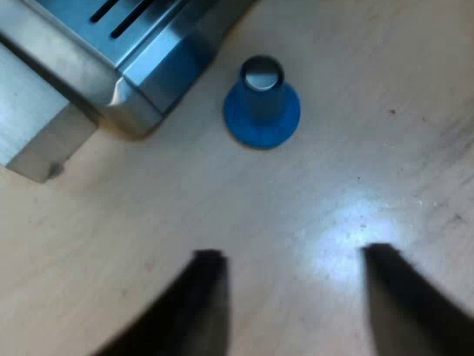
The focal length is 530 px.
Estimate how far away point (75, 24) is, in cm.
30.3
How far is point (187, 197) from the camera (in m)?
0.341
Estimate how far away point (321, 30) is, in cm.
37.0
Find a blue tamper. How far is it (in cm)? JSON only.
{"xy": [261, 104], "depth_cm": 29.9}
